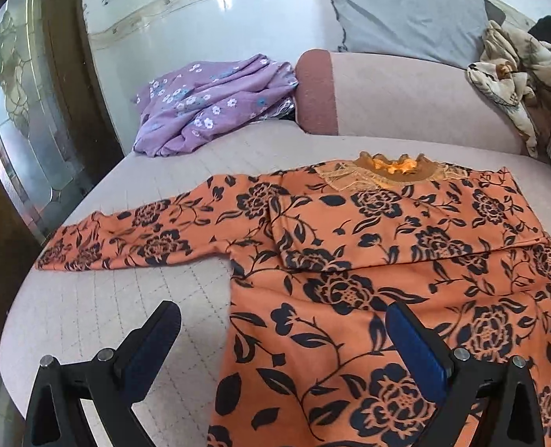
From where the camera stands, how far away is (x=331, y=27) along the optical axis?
600 mm

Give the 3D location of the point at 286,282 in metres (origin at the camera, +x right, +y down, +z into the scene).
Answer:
(0.009, 0.052, 0.209)

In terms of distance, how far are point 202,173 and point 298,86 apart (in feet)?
1.15

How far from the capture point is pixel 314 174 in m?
0.36

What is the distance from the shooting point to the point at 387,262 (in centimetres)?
21.6

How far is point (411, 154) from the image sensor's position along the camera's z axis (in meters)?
0.43

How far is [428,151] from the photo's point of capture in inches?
17.51

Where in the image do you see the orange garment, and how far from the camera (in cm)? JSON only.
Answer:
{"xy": [381, 278], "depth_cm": 20.9}

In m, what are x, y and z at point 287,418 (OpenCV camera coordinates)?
(0.007, 0.129, 0.121)

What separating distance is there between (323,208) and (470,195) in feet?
0.80

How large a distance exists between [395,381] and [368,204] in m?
0.20

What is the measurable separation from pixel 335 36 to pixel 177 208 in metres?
0.76

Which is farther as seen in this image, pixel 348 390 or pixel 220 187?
pixel 220 187

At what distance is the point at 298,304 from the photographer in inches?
7.29

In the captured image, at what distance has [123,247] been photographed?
28.9 cm

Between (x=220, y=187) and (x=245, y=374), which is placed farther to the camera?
(x=220, y=187)

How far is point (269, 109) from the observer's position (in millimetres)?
597

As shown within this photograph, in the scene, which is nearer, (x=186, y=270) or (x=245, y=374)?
(x=245, y=374)
